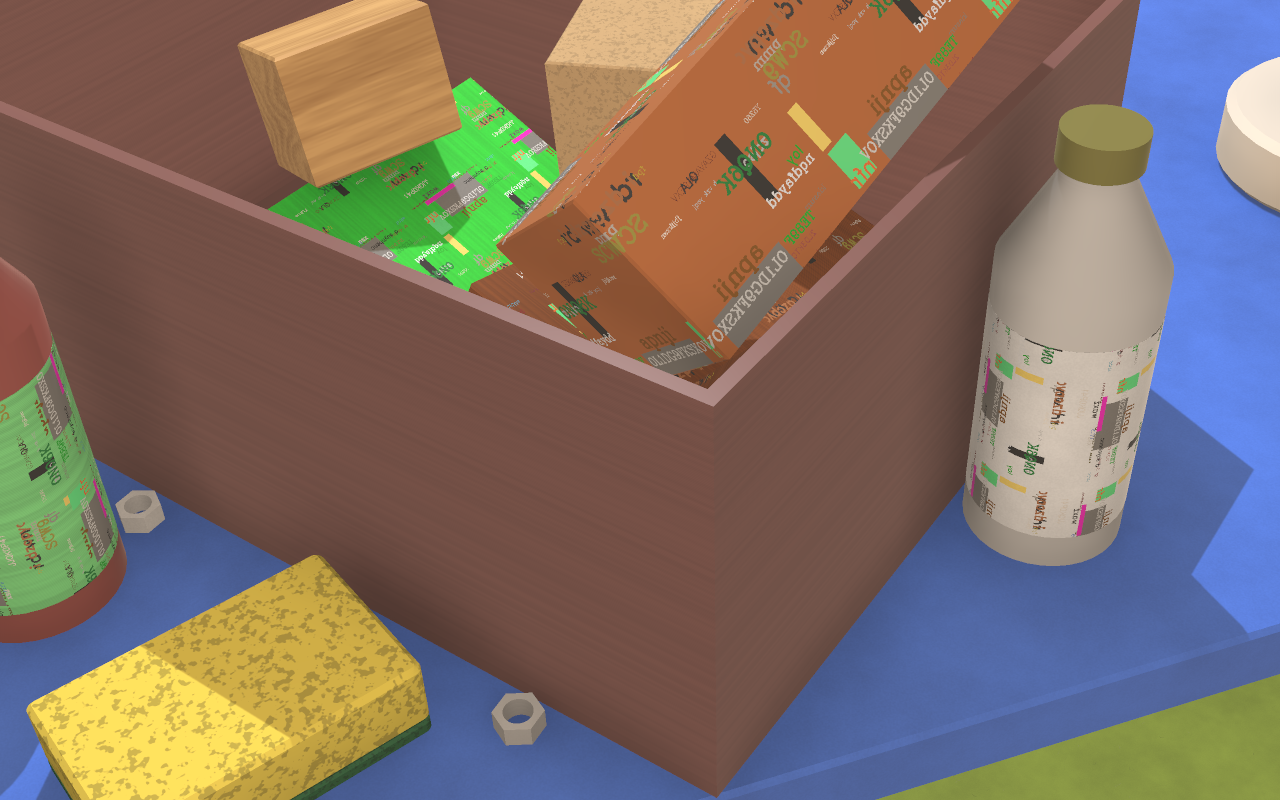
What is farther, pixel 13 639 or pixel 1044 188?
pixel 13 639

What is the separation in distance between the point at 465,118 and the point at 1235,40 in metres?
0.463

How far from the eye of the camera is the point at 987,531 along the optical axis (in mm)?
615

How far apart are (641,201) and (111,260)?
0.220 m

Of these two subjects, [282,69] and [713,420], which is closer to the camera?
[713,420]

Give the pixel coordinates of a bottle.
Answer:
[1069,348]

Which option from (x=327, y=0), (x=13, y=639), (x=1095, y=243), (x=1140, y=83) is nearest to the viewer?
(x=1095, y=243)

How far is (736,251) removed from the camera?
0.474 m

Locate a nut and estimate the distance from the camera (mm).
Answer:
[142,518], 636 mm

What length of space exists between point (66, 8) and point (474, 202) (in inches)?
7.55

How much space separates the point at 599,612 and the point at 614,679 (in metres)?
0.030

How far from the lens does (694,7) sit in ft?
2.101

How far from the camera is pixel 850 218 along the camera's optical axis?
66.2 centimetres

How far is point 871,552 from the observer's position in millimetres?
579

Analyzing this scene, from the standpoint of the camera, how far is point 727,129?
1.566 ft

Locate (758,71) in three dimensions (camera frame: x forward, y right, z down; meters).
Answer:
(0.484, 0.036, -0.099)

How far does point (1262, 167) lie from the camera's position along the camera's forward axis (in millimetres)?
780

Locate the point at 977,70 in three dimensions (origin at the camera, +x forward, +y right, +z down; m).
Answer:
(0.669, 0.141, -0.137)

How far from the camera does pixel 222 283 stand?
1.765 ft
